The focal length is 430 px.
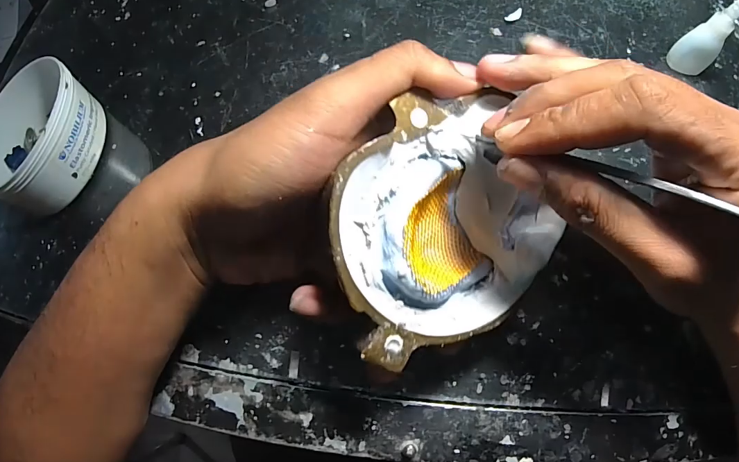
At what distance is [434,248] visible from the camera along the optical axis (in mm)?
165

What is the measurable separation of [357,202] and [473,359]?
11.0 centimetres

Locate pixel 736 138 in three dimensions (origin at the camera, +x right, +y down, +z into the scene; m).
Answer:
(0.106, -0.033, 0.090)

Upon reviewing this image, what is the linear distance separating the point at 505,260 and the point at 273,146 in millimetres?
104

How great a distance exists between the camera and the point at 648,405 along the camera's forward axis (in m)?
0.188

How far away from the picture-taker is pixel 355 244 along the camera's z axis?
0.144m

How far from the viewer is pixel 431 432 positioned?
7.68 inches

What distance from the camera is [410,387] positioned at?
20.2 centimetres

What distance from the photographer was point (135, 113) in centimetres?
25.7

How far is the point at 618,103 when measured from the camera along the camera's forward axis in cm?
10.3

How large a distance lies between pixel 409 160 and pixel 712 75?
0.289m

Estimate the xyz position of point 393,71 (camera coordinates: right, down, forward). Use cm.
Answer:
(0.7, -5.5, 14.1)

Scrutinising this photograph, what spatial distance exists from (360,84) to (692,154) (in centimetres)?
10.8

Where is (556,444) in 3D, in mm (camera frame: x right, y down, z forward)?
(96, 111, 188)

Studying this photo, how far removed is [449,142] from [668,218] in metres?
0.085

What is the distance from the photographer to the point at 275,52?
260 mm

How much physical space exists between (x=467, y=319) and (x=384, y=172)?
2.71 inches

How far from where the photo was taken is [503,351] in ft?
0.664
